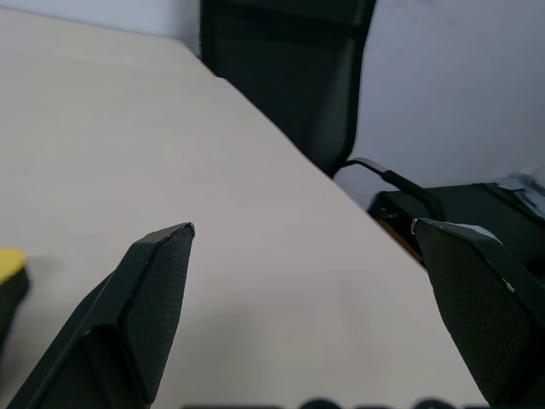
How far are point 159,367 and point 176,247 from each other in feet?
0.09

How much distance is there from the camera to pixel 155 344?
7.2 centimetres

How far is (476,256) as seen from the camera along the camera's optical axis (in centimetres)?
7.3

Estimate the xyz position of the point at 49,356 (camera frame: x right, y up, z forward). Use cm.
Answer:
(-3.7, -2.5, 5.5)

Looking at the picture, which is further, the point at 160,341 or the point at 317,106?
the point at 317,106

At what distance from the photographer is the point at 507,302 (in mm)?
64

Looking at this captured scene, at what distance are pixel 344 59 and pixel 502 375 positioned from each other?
2.885 feet

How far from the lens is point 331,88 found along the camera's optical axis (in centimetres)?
85.6

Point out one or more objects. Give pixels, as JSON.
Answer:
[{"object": "eraser", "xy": [8, 268]}]

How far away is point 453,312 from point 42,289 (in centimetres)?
17.1

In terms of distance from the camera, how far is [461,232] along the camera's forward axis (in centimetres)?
8.3

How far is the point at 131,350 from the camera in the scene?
0.205ft

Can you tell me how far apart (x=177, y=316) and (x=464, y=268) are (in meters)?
0.07

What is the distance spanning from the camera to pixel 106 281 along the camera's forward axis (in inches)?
2.71

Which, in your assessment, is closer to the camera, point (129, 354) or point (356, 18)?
point (129, 354)

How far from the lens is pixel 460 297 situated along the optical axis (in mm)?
79

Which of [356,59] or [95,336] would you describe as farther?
[356,59]

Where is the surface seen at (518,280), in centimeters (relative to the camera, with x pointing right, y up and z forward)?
(4.9, -1.5, 6.5)
